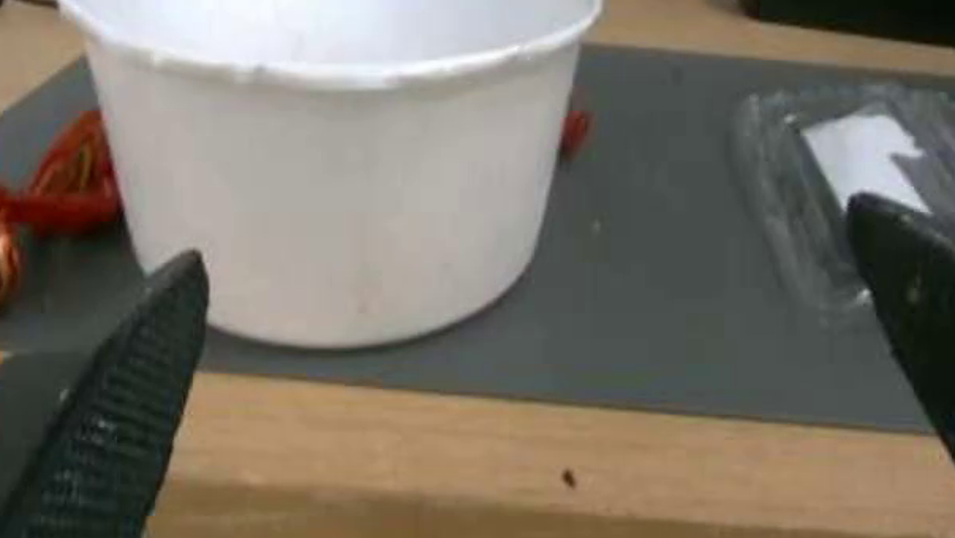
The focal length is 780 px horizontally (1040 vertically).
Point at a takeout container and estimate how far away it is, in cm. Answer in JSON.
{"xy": [334, 97], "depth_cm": 23.8}
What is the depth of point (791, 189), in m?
0.409
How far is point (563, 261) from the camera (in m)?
0.352
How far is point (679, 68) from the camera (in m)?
0.596
